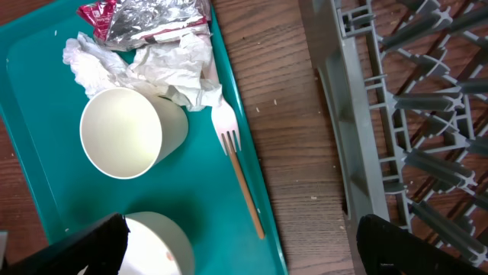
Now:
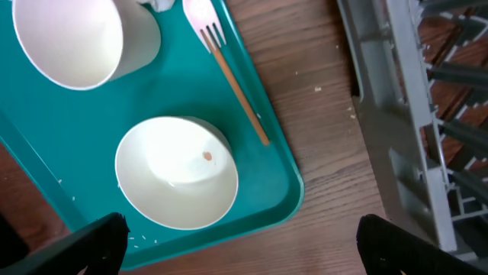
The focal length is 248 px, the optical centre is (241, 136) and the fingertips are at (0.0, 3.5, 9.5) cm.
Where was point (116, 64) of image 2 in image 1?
[153, 160]
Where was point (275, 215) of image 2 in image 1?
out of view
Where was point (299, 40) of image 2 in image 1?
[303, 155]
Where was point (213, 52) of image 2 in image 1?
[229, 154]
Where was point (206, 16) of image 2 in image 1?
[228, 124]
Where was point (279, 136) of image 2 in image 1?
[273, 231]
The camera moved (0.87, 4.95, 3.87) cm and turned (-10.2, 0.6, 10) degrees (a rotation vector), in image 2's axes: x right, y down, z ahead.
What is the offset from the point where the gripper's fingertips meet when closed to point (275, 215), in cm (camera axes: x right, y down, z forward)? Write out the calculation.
In image 1: out of view, so can't triangulate
Estimated depth ≈ 27.8 cm
Right of the camera = (x − centre x) × depth / focal length = (275 − 241) × 27.8 / 248 = 3.8 cm
Down from the camera = (y − centre y) × depth / focal length = (215 − 136) × 27.8 / 248 = 8.9 cm
Offset = (right, down, depth) − fingertips = (3.8, 8.9, 27.8) − (0.0, 3.5, 9.5) = (3.8, 5.4, 18.3) cm
Between the fingers? no
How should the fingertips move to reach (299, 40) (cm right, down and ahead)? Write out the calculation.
In image 1: (303, 155)
Lens distortion: small
With the camera's turn undone = (303, 155) rotated by (10.2, -0.6, -10) degrees = (299, 100)
Disparity in y = 100 − 40 = 60 px
Pixels from centre = 100 − 136 = -36 px
Depth = (focal length × move down − pixels from centre × move ahead) / disparity = (248 × 4.95 − (-36) × 3.87) / 60 = (1227.6 − (-139.32)) / 60 = 1366.92 / 60 = 22.8 cm
Right of the camera = (x − centre x) × depth / focal length = (299 − 241) × 22.8 / 248 = 5.3 cm
Down from the camera = (y − centre y) × depth / focal length = (40 − 136) × 22.8 / 248 = -8.8 cm
Offset = (right, down, depth) − fingertips = (5.3, -8.8, 22.8) − (0.0, 3.5, 9.5) = (5.3, -12.3, 13.3) cm
Between the fingers? no
